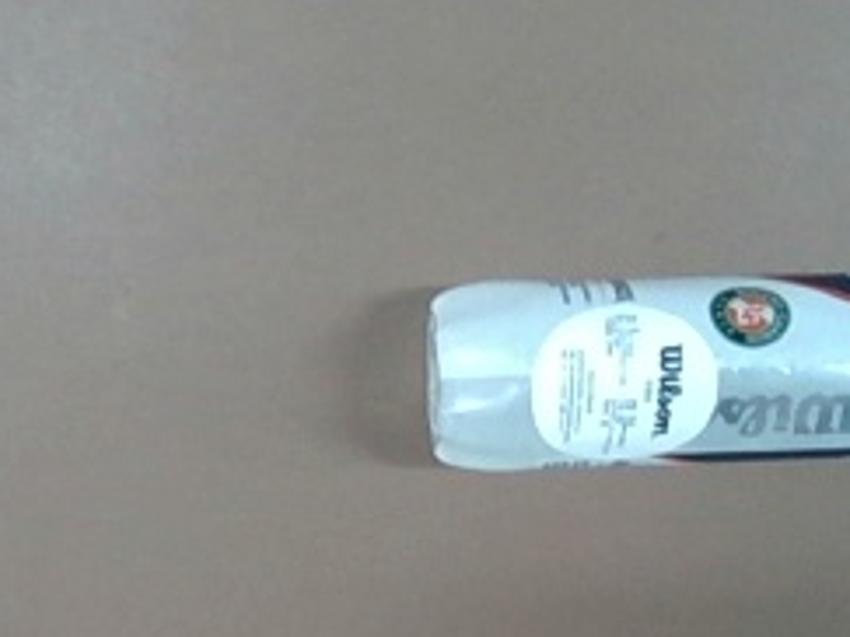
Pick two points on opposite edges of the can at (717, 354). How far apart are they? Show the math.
True size ~ 6.9 cm
Opposite edges: (716, 279), (720, 461)
Apparent size = sqrt((720 - 716)**2 + (461 - 279)**2) = 182 px
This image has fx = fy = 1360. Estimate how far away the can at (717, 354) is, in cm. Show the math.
Distance = focal length * true size / apparent size = 1360 * 6.9 / 182 = 51.6 cm
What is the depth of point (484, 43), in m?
0.555
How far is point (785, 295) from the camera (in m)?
0.512
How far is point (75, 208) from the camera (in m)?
0.573
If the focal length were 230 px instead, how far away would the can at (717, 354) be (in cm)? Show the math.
Distance = focal length * true size / apparent size = 230 * 6.9 / 182 = 8.7 cm
